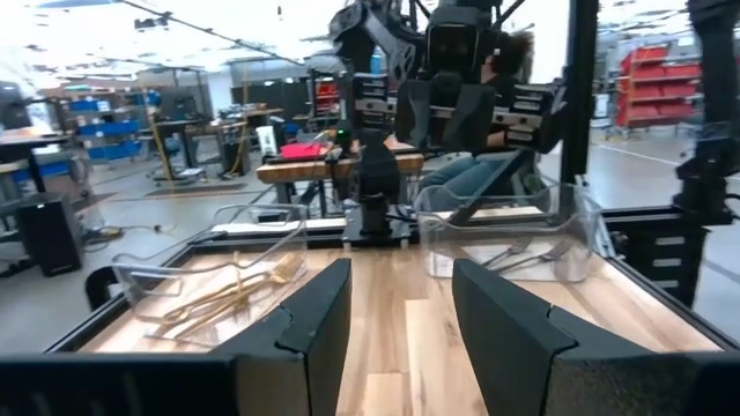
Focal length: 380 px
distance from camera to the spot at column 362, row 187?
About 27.0 in
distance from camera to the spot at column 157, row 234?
About 136.7 in
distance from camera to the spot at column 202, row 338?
About 18.5 in
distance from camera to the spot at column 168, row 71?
About 188.3 in
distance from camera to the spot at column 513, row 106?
About 13.7 in
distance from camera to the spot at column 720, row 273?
About 89.3 in
